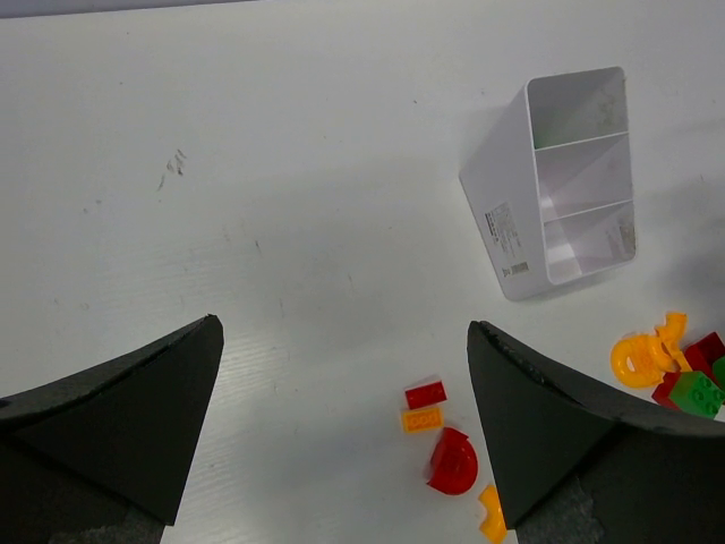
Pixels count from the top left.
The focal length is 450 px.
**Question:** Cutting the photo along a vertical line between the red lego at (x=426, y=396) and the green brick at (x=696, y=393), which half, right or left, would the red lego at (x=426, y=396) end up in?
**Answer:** Left.

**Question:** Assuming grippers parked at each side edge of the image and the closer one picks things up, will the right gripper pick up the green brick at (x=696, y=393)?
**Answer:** Yes.

